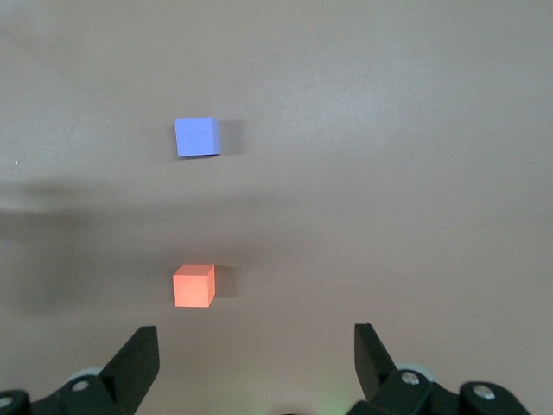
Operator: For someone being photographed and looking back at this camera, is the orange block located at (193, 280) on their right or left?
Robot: Right
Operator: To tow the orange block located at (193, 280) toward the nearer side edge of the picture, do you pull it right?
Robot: No
